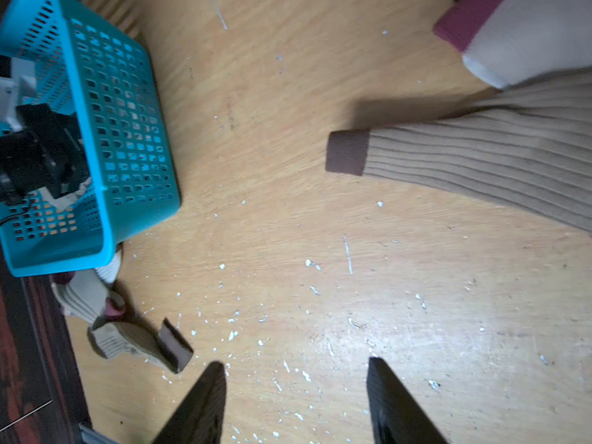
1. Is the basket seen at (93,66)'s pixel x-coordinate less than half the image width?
yes
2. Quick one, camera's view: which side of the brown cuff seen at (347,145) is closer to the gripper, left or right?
left
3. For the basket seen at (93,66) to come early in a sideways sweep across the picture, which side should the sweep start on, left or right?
left
